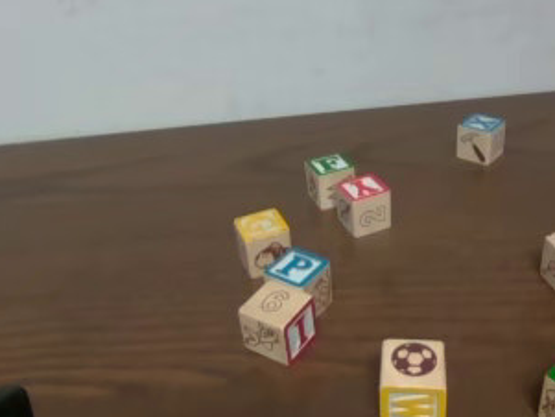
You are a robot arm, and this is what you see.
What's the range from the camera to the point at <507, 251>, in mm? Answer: 387 millimetres
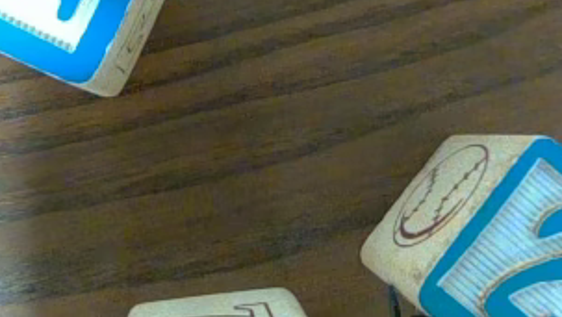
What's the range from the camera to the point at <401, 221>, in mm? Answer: 106 millimetres
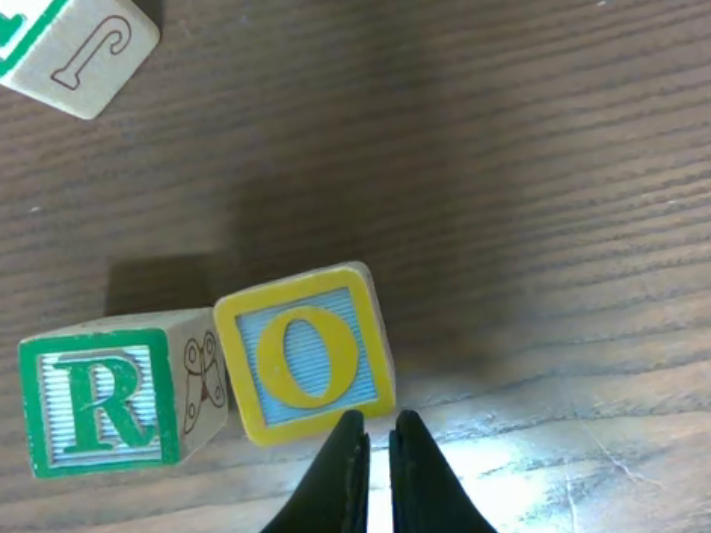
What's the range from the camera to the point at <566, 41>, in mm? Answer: 118 millimetres
